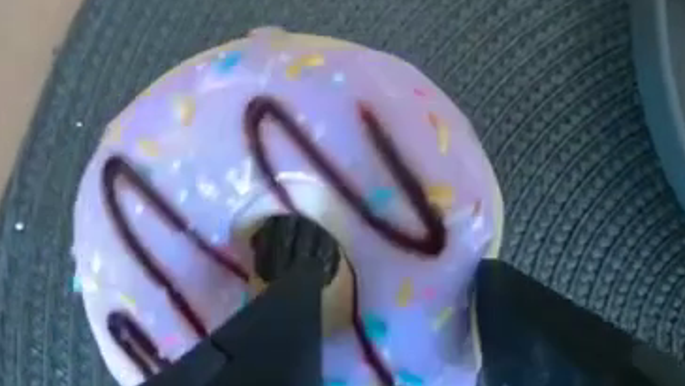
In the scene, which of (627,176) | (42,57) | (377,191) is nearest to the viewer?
(377,191)

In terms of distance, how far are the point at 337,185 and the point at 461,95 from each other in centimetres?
6.0

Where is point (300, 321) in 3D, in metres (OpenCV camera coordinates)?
(-0.006, 0.018, 0.087)

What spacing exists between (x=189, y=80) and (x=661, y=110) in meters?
0.11

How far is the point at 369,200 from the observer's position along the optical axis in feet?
0.33

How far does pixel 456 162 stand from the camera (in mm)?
106

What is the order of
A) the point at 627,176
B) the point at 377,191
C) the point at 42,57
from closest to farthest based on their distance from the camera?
the point at 377,191 < the point at 42,57 < the point at 627,176

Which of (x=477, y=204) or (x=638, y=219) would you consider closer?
(x=477, y=204)

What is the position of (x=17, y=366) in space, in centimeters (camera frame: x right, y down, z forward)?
(-7.1, 3.8, 13.1)

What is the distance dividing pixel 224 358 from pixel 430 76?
3.83 inches

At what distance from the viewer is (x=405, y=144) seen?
10.3 cm

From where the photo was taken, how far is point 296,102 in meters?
0.10

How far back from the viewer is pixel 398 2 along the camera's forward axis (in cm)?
14.5

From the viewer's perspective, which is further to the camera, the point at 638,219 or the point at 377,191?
the point at 638,219

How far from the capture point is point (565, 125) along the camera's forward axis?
15.3 cm

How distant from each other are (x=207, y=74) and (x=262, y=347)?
0.05m

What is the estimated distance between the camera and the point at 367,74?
4.13 inches

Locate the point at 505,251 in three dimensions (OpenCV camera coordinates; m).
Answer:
(0.040, 0.014, 0.150)

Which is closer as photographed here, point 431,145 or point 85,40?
point 431,145

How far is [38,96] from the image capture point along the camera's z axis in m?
0.13

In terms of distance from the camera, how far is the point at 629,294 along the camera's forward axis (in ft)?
0.51

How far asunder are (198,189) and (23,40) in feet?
0.20

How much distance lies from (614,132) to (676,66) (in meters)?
0.02
